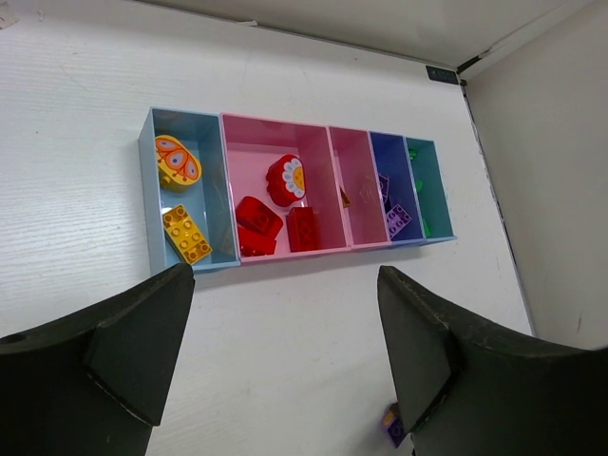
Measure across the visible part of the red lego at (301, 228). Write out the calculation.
Physical size ~ 3.9 cm
Endpoints: (288, 230), (316, 227)
Size in pixels = sqrt((316 - 288)**2 + (230 - 227)**2) = 28 px
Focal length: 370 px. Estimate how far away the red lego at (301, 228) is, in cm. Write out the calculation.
Distance from the camera = focal length * physical size / size in pixels = 370 * 3.9 / 28 = 51.5 cm
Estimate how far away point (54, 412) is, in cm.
6.8
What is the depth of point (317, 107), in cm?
58.9
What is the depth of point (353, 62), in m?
0.660
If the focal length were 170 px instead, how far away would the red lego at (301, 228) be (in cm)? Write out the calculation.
Distance from the camera = focal length * physical size / size in pixels = 170 * 3.9 / 28 = 23.7 cm
